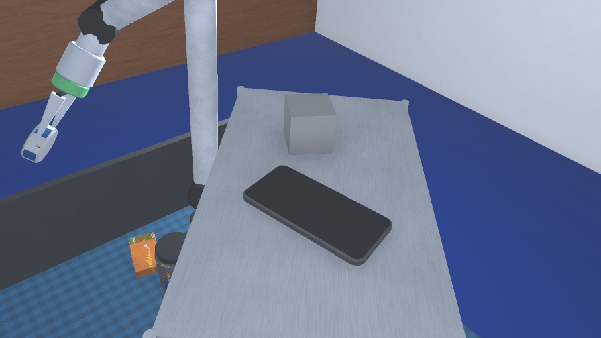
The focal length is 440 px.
> Using depth, how far is the can @ (40,145) from the box @ (143,254) in cm? Format: JSON
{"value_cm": 31.7}
> Using depth, how far is the point at (391,149) from the phone @ (319,214) in cm? Format: JSON
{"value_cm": 15.6}
> Using depth, how far is the cube @ (309,123) from the point at (259,165) in cm? Format: JSON
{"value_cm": 7.3}
> Using depth, how far is the point at (158,262) from the point at (210,174) in cm? Format: JSON
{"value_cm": 48.9}
> Using depth, how far is the point at (148,243) from the point at (141,251) in cm? Format: JSON
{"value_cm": 2.7}
> Depth of the can @ (40,145) from the viewer in cm? Format: JSON
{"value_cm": 90.8}
> How far is the point at (158,262) from me, looking through this camera in cm? Format: JSON
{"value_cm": 88.2}
> camera-to-cube @ (309,123) minus camera-to-phone @ (319,214) in cm? Format: JSON
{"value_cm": 6.3}
